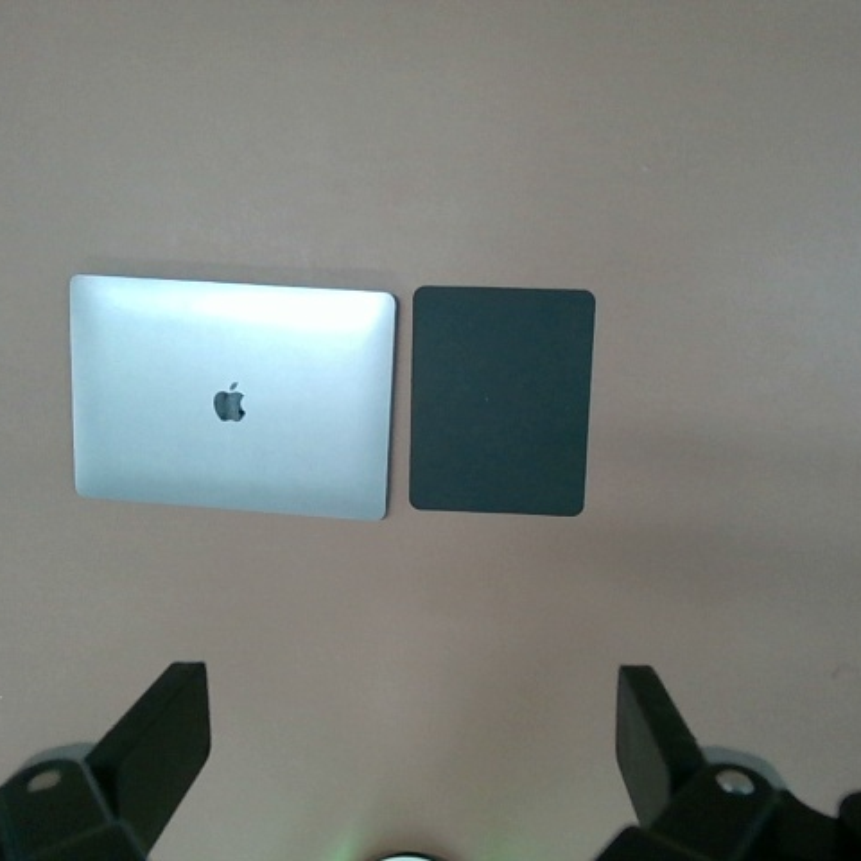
Would a 0.36 meters slot accommodate the silver laptop widthwise? Return a boolean.
true
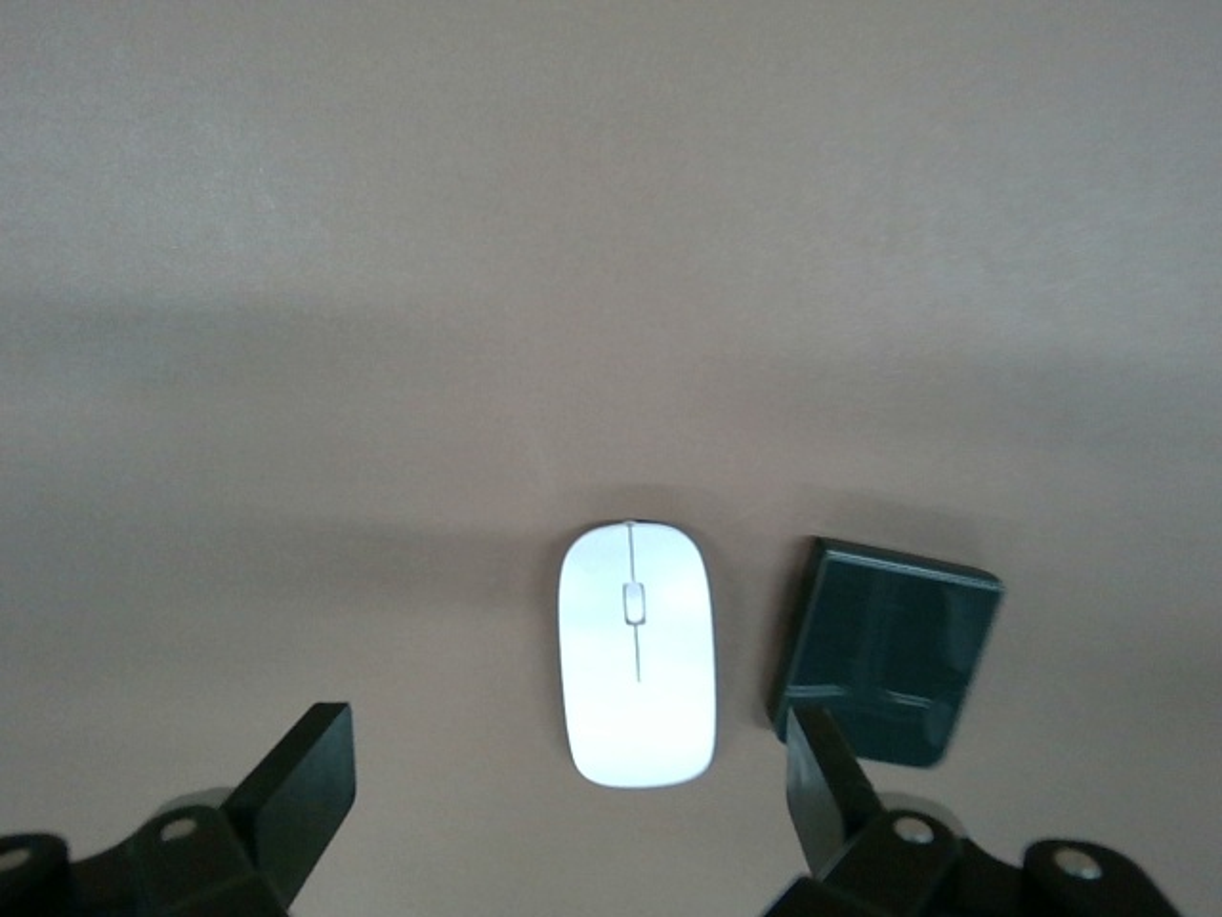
Would a 0.03 meters slot accommodate the white mouse widthwise? Return a boolean.
false
